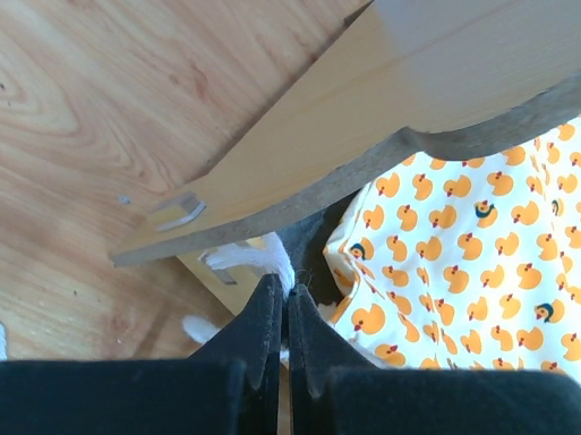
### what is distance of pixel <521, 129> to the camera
Pixel <521, 129> lies at roughly 9.7 centimetres from the camera.

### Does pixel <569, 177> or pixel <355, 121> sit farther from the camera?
Of pixel <569, 177> and pixel <355, 121>, the one farther from the camera is pixel <569, 177>.

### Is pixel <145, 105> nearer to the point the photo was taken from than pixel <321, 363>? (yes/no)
No.

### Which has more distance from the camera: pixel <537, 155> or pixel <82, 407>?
Ranking pixel <82, 407> and pixel <537, 155> by depth, the farther comes out as pixel <537, 155>.

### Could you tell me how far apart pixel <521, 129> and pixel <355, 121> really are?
The distance of pixel <521, 129> from pixel <355, 121> is about 6.8 centimetres.

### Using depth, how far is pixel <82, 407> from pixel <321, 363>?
Pixel <82, 407> and pixel <321, 363> are 5.4 centimetres apart.

